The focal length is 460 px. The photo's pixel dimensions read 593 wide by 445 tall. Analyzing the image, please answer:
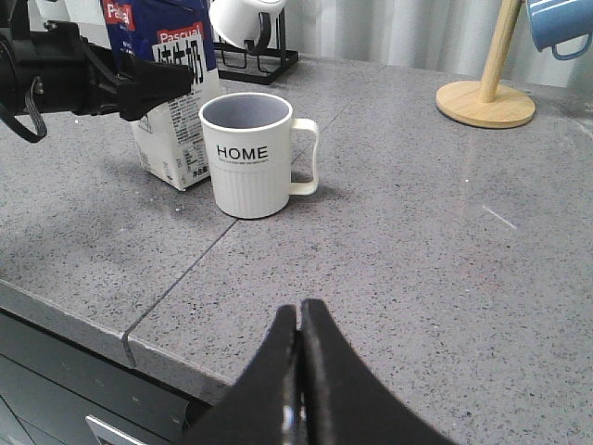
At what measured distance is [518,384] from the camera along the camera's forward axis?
29.4cm

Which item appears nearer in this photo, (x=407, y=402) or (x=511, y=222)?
(x=407, y=402)

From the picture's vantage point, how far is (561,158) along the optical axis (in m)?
0.52

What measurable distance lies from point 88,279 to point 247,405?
343mm

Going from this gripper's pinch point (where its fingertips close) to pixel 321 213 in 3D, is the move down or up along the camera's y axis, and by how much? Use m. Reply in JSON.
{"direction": "up", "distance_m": 0.030}

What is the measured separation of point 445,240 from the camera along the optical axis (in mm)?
407

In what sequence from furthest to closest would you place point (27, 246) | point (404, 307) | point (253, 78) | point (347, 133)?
point (253, 78), point (347, 133), point (27, 246), point (404, 307)

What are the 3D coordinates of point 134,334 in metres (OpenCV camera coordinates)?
(-0.115, 0.088, 0.331)

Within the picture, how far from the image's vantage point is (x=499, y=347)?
0.32m

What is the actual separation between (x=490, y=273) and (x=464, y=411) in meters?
0.13

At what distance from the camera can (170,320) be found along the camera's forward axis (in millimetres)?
338

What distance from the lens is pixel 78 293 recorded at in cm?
36.2

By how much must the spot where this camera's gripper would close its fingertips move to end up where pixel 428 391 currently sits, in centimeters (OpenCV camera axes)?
(8.2, 8.2, 17.4)

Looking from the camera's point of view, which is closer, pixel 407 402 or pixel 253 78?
pixel 407 402

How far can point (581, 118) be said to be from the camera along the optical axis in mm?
601

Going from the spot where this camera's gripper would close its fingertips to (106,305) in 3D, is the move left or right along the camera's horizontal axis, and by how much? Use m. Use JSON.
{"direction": "left", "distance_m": 0.147}

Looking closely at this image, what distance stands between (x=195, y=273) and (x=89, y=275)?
0.282 ft

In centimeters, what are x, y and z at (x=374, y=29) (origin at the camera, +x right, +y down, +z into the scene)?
(13.9, -31.3, 78.8)

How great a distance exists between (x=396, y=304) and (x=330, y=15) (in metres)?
0.61

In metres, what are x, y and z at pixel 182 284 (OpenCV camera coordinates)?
(-0.090, 0.058, 0.368)

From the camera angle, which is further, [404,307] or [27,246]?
[27,246]

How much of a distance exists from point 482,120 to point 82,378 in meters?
0.54

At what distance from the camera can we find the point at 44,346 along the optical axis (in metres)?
0.44

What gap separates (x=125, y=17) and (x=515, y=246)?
1.228ft

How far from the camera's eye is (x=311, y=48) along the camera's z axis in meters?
0.84

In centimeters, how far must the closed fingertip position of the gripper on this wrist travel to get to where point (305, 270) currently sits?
26.3

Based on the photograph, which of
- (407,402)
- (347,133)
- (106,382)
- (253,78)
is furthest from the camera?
(253,78)
